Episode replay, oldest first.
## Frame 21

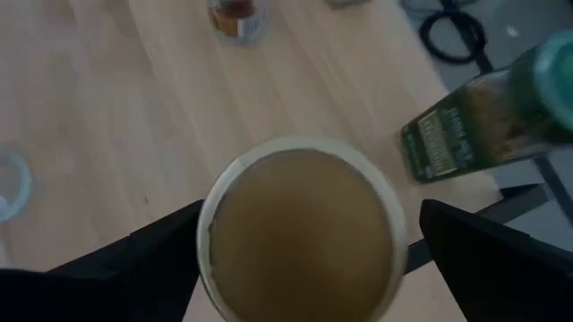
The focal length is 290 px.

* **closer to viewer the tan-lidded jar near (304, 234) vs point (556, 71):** the tan-lidded jar near (304, 234)
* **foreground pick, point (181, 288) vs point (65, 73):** point (181, 288)
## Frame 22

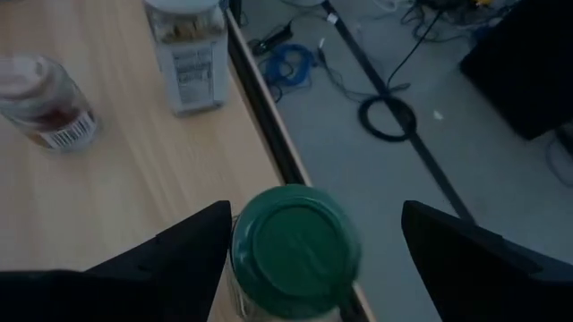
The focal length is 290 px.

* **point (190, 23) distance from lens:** 15.0 centimeters
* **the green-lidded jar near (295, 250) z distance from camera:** 9.1 centimeters
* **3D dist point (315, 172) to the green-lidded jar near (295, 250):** 119.3 centimeters
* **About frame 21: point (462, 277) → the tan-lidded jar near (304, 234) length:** 4.8 centimeters
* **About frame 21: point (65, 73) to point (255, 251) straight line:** 38.9 centimeters
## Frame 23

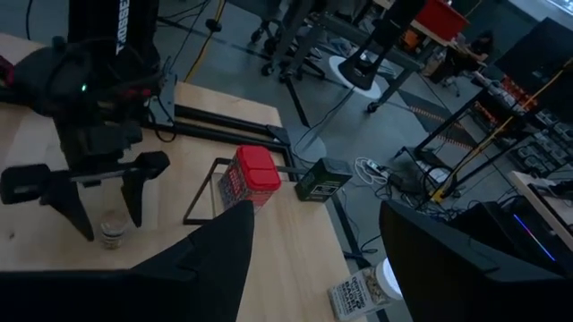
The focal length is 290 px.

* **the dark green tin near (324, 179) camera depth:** 44.5 centimeters
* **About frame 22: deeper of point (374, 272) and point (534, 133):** point (534, 133)
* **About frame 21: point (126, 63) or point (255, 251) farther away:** point (126, 63)
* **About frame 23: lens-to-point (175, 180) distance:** 56.0 centimeters
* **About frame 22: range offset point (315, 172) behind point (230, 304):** 109.9 centimeters
